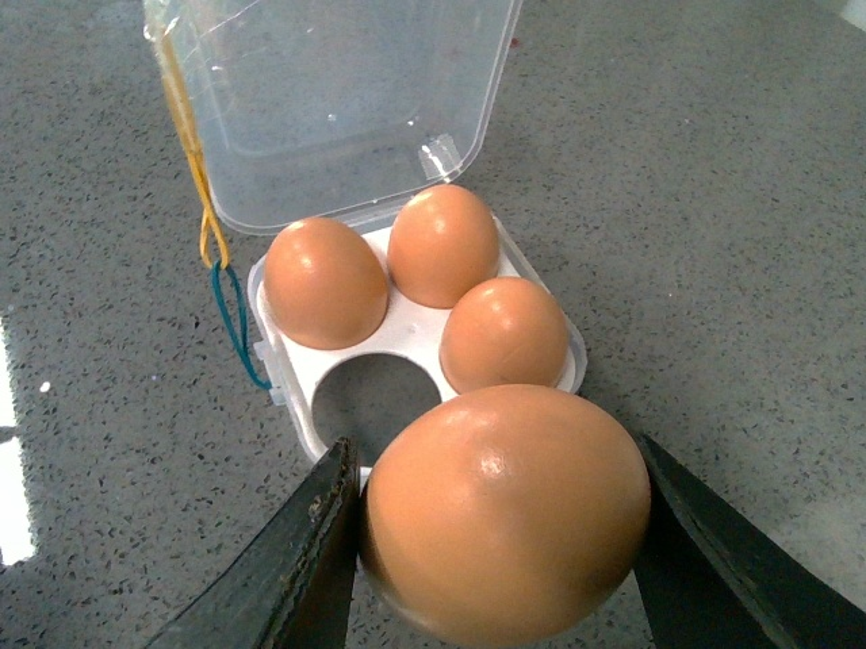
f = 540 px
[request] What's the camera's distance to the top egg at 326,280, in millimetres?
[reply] Maybe 170 mm.
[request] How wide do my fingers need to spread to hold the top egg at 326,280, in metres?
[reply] Around 0.041 m across.
